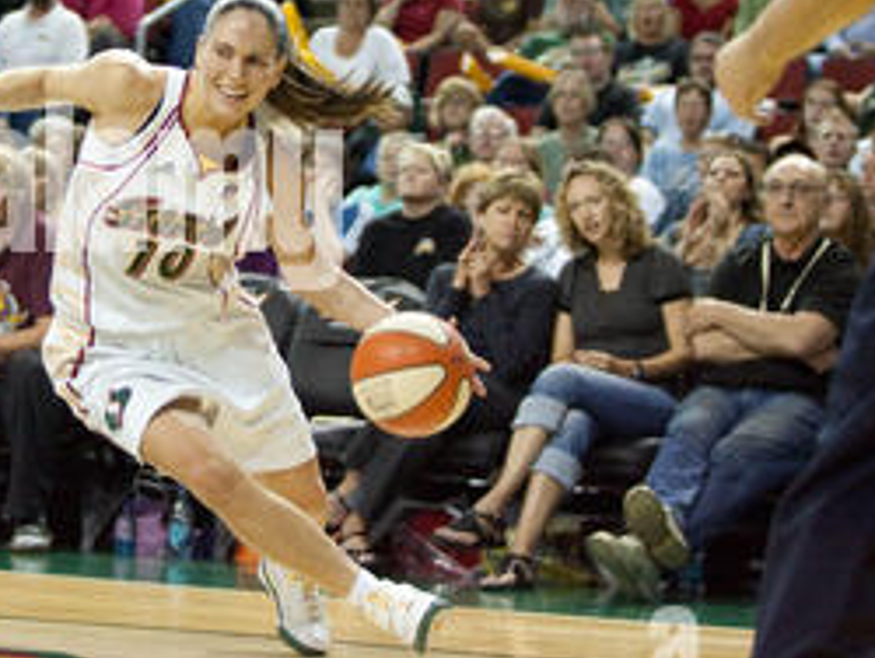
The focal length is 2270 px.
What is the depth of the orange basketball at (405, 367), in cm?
545.7
